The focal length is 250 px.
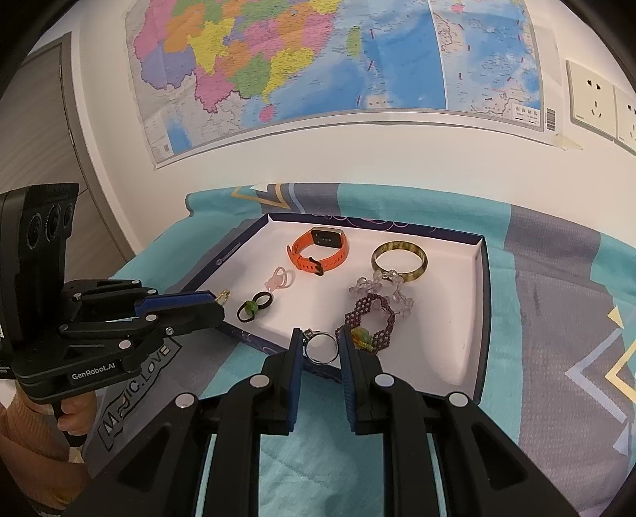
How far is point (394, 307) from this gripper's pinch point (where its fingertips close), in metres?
0.100

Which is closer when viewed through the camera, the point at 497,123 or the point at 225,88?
the point at 497,123

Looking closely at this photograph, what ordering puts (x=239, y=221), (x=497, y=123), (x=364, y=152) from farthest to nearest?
(x=239, y=221) > (x=364, y=152) > (x=497, y=123)

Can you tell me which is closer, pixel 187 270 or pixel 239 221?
pixel 187 270

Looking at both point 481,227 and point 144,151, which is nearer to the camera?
point 481,227

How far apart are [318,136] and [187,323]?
32.0cm

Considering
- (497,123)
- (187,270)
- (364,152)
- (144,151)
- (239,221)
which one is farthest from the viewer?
(144,151)

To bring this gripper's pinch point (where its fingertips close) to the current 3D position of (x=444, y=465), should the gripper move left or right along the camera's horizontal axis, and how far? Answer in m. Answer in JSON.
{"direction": "right", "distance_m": 0.038}

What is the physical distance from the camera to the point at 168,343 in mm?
229

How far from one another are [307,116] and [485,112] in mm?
254

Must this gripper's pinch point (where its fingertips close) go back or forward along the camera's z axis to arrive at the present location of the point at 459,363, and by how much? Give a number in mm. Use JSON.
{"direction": "forward", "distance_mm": 30}

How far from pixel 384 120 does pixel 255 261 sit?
25.7 cm

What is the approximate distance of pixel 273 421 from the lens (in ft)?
0.215

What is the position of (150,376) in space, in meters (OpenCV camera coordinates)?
(-0.180, 0.108, 0.197)

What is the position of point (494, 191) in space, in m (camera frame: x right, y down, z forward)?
(0.232, -0.110, 0.249)

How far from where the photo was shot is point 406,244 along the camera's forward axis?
26.7 centimetres

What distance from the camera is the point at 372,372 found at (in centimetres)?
8.6

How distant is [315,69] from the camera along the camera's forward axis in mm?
253

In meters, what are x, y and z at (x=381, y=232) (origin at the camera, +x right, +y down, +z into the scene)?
(0.074, -0.050, 0.282)

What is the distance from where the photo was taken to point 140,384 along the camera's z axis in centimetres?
18.9

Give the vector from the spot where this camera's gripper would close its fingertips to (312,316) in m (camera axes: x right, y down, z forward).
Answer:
(-0.008, 0.003, 0.097)

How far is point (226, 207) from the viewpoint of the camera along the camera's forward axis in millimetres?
491

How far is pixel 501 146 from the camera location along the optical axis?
20.8 cm

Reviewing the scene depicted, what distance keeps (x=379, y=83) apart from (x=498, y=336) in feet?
1.038

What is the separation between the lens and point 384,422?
0.065 metres

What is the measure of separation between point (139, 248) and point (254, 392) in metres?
1.541

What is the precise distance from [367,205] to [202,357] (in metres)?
0.290
